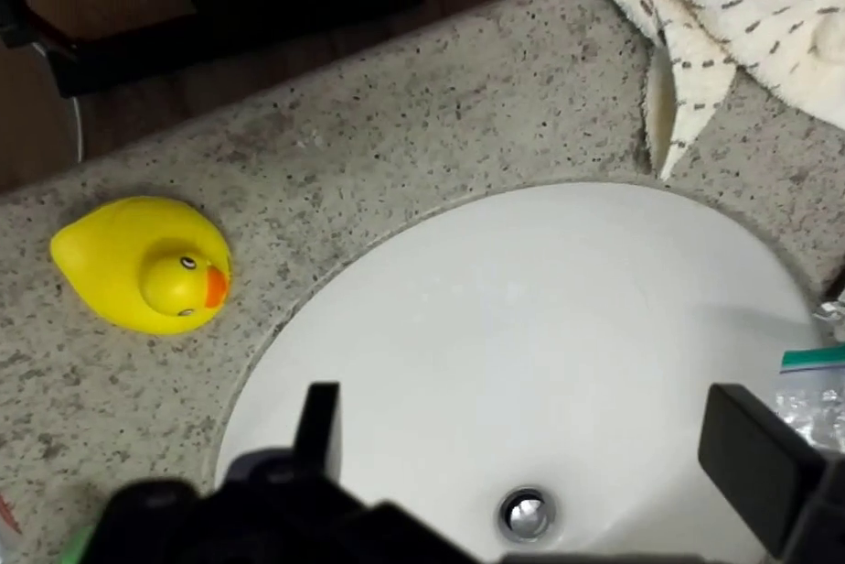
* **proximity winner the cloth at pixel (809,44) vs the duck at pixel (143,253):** The duck.
